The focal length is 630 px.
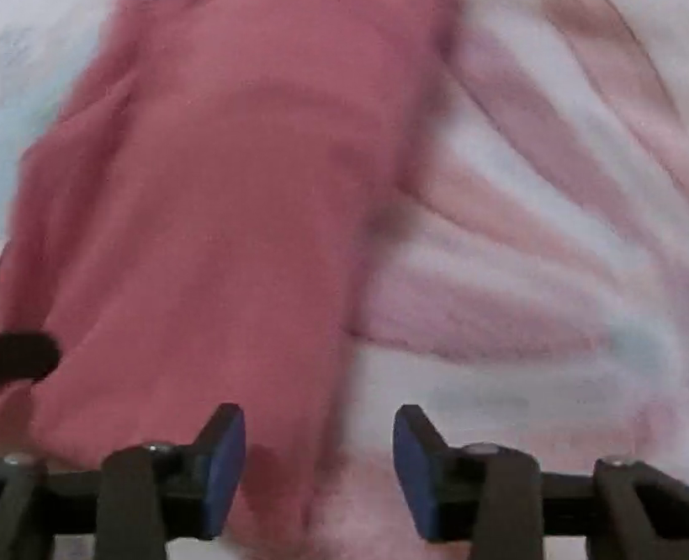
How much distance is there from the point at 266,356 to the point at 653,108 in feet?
0.545

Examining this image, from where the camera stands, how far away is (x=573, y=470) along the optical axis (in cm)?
15.7

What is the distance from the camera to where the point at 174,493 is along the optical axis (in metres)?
0.088

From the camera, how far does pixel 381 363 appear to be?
0.194 meters

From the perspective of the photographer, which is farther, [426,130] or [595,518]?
[426,130]

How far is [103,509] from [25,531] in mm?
11

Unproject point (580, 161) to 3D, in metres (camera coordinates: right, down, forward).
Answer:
(0.084, -0.042, 0.210)

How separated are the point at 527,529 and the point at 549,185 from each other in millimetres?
158

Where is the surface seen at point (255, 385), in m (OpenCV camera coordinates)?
(-0.027, 0.032, 0.189)

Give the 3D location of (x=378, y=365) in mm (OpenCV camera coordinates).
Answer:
(11, 26, 194)

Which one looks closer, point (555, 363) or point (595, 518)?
point (595, 518)

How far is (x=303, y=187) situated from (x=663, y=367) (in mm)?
128

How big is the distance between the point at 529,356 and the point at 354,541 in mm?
73

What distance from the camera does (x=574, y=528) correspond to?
0.087 m

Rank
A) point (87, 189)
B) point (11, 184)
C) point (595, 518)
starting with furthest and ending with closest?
point (11, 184), point (87, 189), point (595, 518)

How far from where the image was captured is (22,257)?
247 millimetres

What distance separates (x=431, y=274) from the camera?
7.95 inches

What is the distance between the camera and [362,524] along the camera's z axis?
169 mm

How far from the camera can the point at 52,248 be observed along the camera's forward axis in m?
0.250

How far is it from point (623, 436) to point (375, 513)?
7.3 cm

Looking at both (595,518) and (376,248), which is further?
(376,248)

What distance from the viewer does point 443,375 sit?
0.185 metres

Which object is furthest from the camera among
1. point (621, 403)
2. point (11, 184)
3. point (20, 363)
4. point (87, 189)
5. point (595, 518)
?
point (11, 184)
